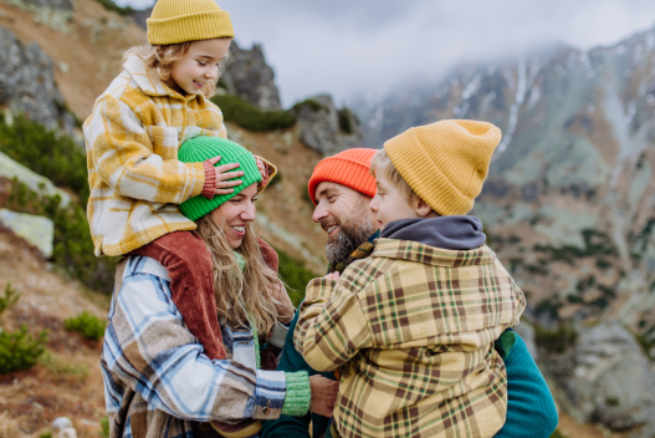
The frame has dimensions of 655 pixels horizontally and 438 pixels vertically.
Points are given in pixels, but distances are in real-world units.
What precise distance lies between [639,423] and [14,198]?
24.5 meters

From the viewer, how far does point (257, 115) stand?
896 inches

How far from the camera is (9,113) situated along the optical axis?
36.8 feet

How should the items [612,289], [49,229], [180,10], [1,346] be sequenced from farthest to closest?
[612,289], [49,229], [1,346], [180,10]

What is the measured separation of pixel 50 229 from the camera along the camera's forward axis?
6.65m

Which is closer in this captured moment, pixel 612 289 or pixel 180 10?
pixel 180 10

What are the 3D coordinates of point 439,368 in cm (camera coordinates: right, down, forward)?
(41, 55, 148)

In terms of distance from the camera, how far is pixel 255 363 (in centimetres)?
190

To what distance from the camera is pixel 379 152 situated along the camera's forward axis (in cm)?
201

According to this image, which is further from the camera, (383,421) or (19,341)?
(19,341)

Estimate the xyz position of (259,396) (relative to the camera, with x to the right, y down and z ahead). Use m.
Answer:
(-0.26, 0.67, 1.54)

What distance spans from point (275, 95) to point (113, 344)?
114ft

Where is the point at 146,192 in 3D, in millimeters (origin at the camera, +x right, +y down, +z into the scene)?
(-762, -114, 1708)

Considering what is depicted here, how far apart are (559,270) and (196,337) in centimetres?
8652

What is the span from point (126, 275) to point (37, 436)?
8.73 ft

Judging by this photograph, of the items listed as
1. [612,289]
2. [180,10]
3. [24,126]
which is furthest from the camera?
[612,289]

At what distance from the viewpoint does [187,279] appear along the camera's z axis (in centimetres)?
160

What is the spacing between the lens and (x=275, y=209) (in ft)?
61.2

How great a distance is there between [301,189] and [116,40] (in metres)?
16.0

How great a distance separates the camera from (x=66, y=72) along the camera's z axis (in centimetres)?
1918

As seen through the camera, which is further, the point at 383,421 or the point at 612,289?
the point at 612,289

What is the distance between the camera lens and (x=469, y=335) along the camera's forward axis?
1.50 meters

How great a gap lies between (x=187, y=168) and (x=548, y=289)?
8137 cm
